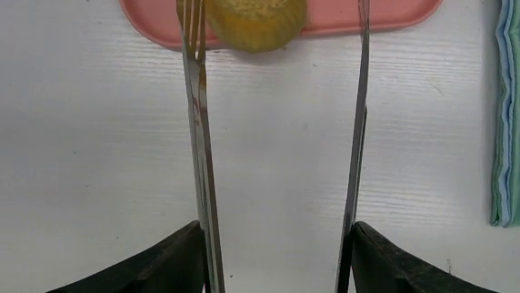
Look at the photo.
whats the distance gripper tips -> the pink tray at 400,4
A. 61 mm B. 109 mm C. 195 mm D. 348 mm
C
How far off are the gripper fingertips from the yellow bun at 255,4?
A. 214 mm B. 128 mm
B
